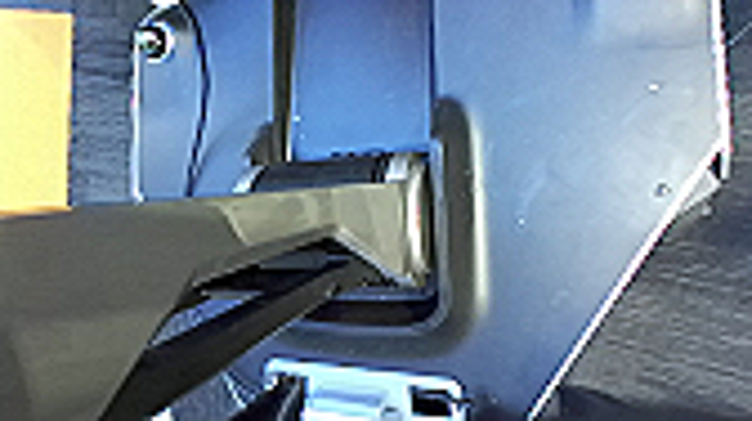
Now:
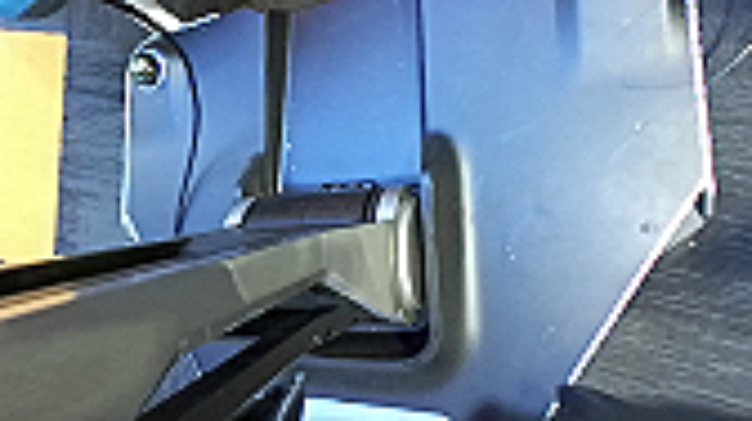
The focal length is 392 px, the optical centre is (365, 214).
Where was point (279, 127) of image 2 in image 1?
[288, 96]
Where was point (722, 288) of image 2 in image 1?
[735, 261]
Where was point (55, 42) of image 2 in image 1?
[61, 20]
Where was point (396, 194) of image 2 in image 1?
[405, 159]
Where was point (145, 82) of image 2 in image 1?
[153, 55]
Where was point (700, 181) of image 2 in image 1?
[718, 140]
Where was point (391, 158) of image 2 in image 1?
[400, 128]
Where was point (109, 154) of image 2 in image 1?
[118, 135]
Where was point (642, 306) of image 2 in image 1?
[650, 280]
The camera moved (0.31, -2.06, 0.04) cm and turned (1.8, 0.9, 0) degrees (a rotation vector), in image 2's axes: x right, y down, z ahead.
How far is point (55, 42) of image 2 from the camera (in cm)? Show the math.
Same point in image 1: (61, 20)
Lens distortion: small
With the camera's turn undone = (61, 20) rotated by (-1.8, -0.9, 0) degrees = (56, 33)
Shift in y = 33 - 42 = -9 px, too small to triangulate
Depth: about 97.1 cm
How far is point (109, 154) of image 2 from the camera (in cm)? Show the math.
Same point in image 1: (118, 135)
Lens distortion: small
With the camera's turn undone = (118, 135) rotated by (-1.8, -0.9, 0) degrees = (111, 147)
Shift in y = 147 - 154 = -7 px, too small to triangulate
Depth: about 94.2 cm
